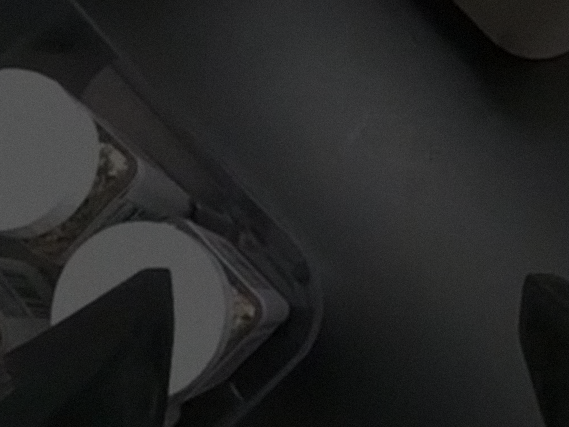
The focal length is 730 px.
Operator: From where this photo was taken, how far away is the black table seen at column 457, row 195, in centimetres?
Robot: 28.5
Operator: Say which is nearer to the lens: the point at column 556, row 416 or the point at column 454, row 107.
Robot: point at column 556, row 416
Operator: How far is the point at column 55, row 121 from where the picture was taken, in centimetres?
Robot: 19.3
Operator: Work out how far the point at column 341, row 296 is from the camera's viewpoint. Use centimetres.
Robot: 28.6
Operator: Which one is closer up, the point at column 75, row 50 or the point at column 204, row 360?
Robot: point at column 204, row 360
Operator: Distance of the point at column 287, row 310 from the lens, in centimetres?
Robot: 26.6
